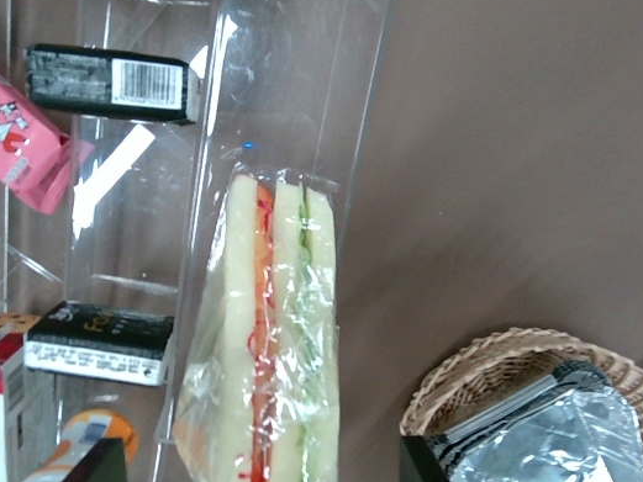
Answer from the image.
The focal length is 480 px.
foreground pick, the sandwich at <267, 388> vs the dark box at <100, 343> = sandwich
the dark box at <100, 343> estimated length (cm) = 7.4
